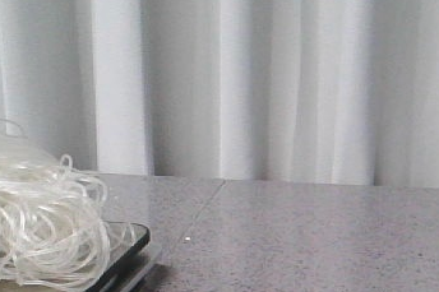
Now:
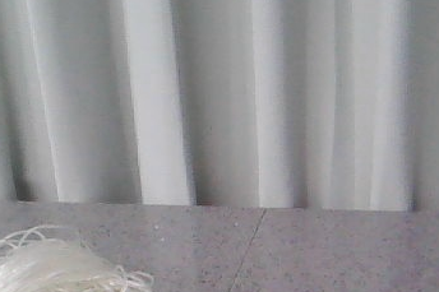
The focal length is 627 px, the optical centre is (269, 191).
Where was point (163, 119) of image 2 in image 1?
[125, 83]
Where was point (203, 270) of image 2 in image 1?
[157, 220]
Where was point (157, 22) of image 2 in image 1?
out of view
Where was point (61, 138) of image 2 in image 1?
[17, 99]
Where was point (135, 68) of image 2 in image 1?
[99, 29]
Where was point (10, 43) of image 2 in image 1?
out of view
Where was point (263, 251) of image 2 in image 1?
[220, 209]
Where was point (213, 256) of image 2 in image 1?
[168, 211]
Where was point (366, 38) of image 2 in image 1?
[333, 9]
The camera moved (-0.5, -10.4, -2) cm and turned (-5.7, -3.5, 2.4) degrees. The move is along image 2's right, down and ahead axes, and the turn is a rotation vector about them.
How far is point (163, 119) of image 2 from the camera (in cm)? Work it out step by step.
Same point in image 1: (125, 83)
Lens distortion: small
With the camera's turn undone = (125, 83) rotated by (5.7, 3.5, -2.4) degrees = (156, 25)
Shift in y = 25 − 119 = -94 px
Pixels from centre = 25 − 191 = -166 px
Depth = (focal length × move down − pixels from centre × move ahead) ÷ shift = (627 × (-10.4) − (-166) × (-2)) ÷ (-94) = (-6520.8 − 332) ÷ (-94) = -6852.8 ÷ (-94) = 72.9 cm
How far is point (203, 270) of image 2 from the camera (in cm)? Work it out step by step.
Same point in image 1: (157, 220)
Lens distortion: small
With the camera's turn undone = (157, 220) rotated by (5.7, 3.5, -2.4) degrees = (196, 161)
Shift in y = 161 − 270 = -109 px
Pixels from centre = 161 − 191 = -30 px
Depth = (focal length × move down − pixels from centre × move ahead) ÷ shift = (627 × (-10.4) − (-30) × (-2)) ÷ (-109) = (-6520.8 − 60) ÷ (-109) = -6580.8 ÷ (-109) = 60.4 cm
